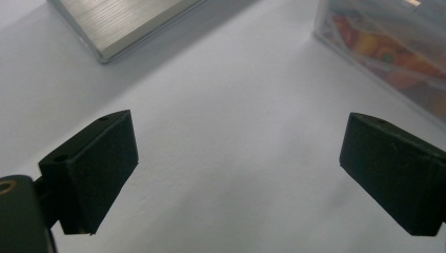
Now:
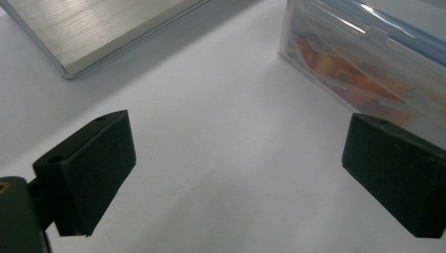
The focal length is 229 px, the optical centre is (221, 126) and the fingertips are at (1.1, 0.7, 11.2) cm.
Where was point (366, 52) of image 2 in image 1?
[418, 27]
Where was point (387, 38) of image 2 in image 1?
out of view
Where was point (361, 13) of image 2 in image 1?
out of view
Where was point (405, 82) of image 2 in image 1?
out of view
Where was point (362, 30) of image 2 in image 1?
[415, 1]
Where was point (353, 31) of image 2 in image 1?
[404, 4]
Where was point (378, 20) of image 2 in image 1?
out of view
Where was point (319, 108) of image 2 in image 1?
[357, 91]
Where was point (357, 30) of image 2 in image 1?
[408, 2]
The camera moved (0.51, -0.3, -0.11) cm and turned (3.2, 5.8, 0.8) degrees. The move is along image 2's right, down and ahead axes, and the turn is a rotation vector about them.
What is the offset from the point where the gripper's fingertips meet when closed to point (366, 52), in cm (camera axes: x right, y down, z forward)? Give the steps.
In image 1: (418, 27)
Lens distortion: small
Without the rotation = (418, 27) rotated by (-3.2, -5.8, -0.8) degrees = (376, 46)
Disparity in x = 376 - 366 = 10 px
Pixels from centre = 376 - 221 = 155 px
Depth = (focal length · move right - pixels from centre · move ahead) / disparity = (229 · 0.51 - 155 · (-0.11)) / 10 = (116.79 - (-17.05)) / 10 = 133.84 / 10 = 13.4 cm
Right of the camera = (x - centre x) · depth / focal length = (366 - 221) · 13.4 / 229 = 8.5 cm
Down from the camera = (y - centre y) · depth / focal length = (52 - 126) · 13.4 / 229 = -4.3 cm
From the fingertips = (right, down, depth) - fingertips = (8.5, -4.3, 13.4) - (1.1, 0.7, 11.2) = (7.4, -5.0, 2.2) cm
If I closed now, would that point be between the fingertips? no
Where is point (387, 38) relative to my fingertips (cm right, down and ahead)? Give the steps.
In image 1: out of view, so can't triangulate
Depth ≈ 12.1 cm
Right of the camera = (x - centre x) · depth / focal length = (387 - 221) · 12.1 / 229 = 8.8 cm
Down from the camera = (y - centre y) · depth / focal length = (38 - 126) · 12.1 / 229 = -4.6 cm
From the fingertips = (right, down, depth) - fingertips = (8.8, -4.6, 12.1) - (1.1, 0.7, 11.2) = (7.7, -5.3, 0.9) cm
If I closed now, would that point be between the fingertips? no
